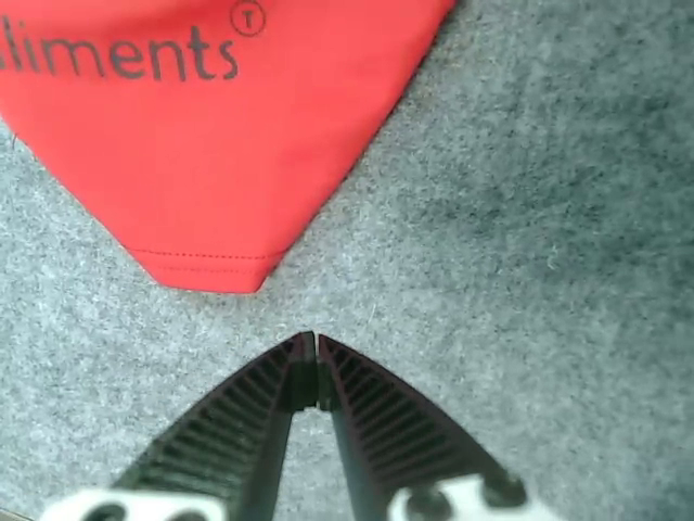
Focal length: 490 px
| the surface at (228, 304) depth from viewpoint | 7.5 in |
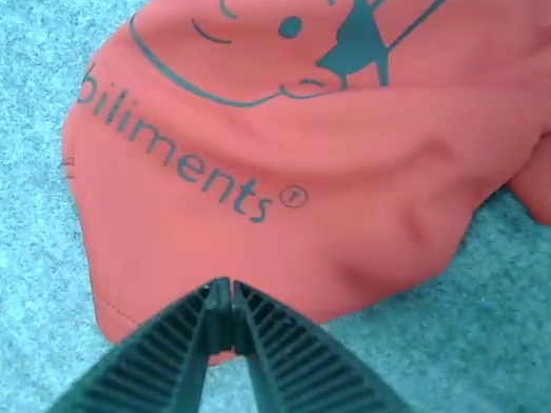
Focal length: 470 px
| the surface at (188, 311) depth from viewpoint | 4.5 in |
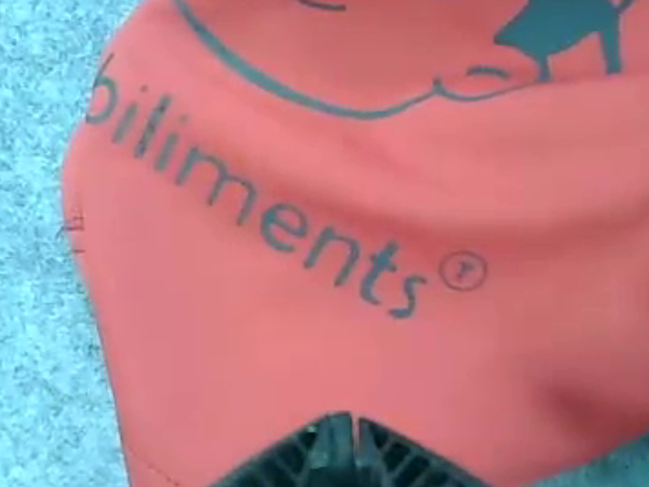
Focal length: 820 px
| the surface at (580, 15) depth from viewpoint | 7.2 in |
